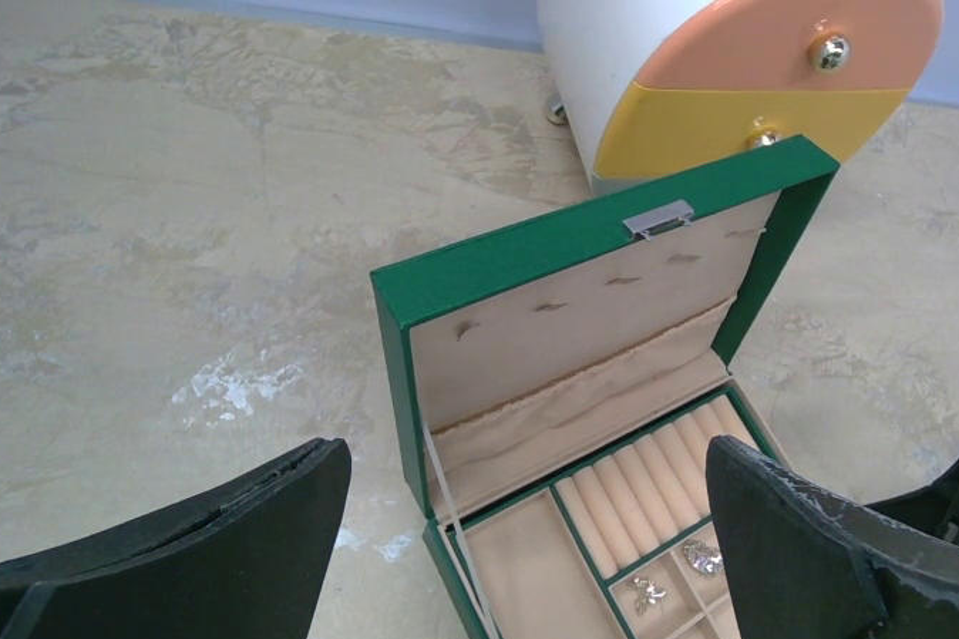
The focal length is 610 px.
**From the tips of the fingers, how far forward along the approach axis is the green jewelry box at column 567, row 323? Tell me briefly.**
12.9 cm from the fingertips.

**Which way should the end effector shift to line up with the green jewelry box at column 567, row 323, left or right? Tell me briefly.**
Right!

